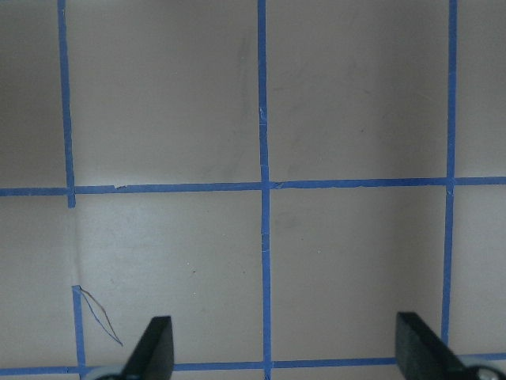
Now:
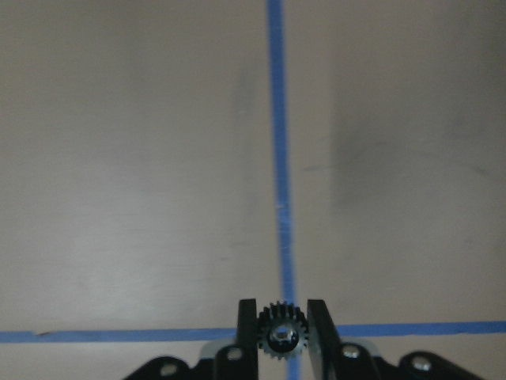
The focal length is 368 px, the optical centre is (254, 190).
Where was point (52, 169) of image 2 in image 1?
[132, 89]
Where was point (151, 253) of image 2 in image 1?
[184, 138]
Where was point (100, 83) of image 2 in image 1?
[162, 43]
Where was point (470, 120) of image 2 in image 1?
[353, 67]
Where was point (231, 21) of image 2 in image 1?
[231, 14]
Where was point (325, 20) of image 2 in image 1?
[278, 15]
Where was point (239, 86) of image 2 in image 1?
[234, 47]
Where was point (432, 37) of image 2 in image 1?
[331, 25]
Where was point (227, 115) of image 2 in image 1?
[228, 61]
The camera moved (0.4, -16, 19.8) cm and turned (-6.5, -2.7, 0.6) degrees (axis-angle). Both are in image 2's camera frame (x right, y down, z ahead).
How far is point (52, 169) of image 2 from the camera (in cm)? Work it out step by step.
In image 1: (132, 89)
Lens distortion: small
With the camera's turn undone = (132, 89) rotated by (6.5, 2.7, -0.6) degrees = (145, 46)
Parallax in y = 46 - 169 = -123 px
Pixels from centre = 46 - 190 = -144 px
Depth = (focal length * move down - pixels from centre * move ahead) / parallax = (368 * (-16) - (-144) * 19.8) / (-123) = (-5888 - (-2851.2)) / (-123) = -3036.8 / (-123) = 24.7 cm
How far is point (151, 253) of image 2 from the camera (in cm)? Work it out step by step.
In image 1: (184, 138)
Lens distortion: small
With the camera's turn undone = (184, 138) rotated by (6.5, 2.7, -0.6) degrees = (200, 96)
Parallax in y = 96 - 253 = -157 px
Pixels from centre = 96 - 190 = -94 px
Depth = (focal length * move down - pixels from centre * move ahead) / parallax = (368 * (-16) - (-94) * 19.8) / (-157) = (-5888 - (-1861.2)) / (-157) = -4026.8 / (-157) = 25.6 cm
